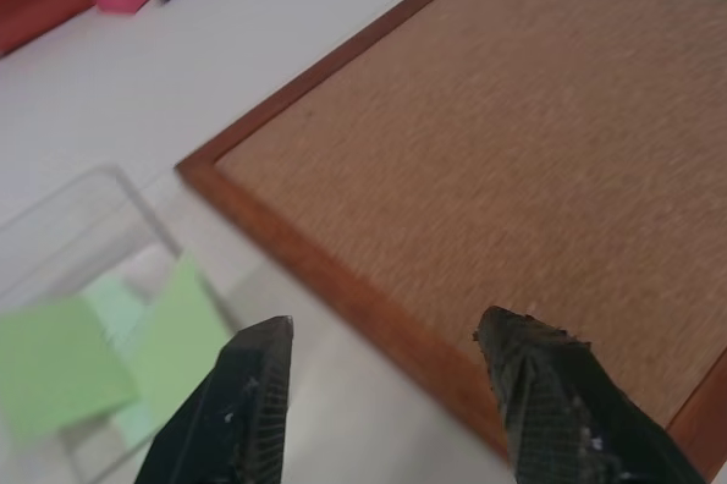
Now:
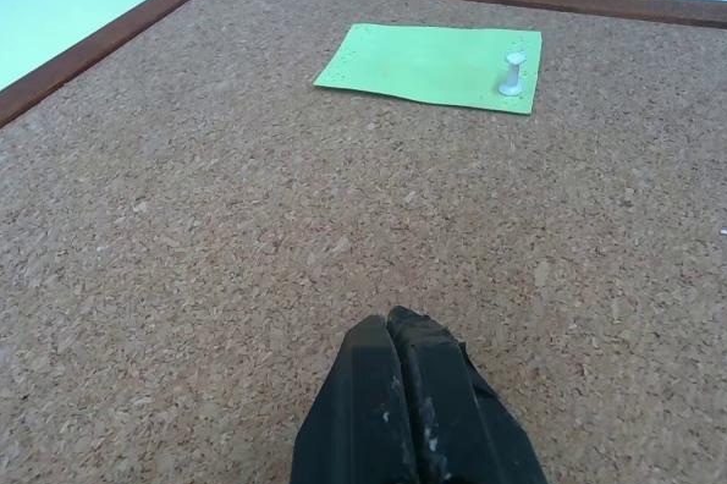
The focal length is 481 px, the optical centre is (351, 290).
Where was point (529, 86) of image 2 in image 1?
out of view
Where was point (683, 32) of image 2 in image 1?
out of view
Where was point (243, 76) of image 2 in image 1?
out of view
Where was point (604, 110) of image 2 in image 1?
out of view
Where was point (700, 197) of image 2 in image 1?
out of view
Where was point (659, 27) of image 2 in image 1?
out of view
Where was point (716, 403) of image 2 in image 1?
out of view
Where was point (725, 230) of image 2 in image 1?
out of view
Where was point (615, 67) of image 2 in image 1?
out of view
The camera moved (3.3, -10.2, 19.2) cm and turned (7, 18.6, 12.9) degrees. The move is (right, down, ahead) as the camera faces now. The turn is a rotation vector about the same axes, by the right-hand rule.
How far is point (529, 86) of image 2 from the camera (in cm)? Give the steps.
Same point in image 1: out of view, so can't triangulate
Depth ≈ 16.1 cm
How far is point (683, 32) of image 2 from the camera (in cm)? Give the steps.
Same point in image 1: out of view, so can't triangulate
Depth ≈ 17.6 cm
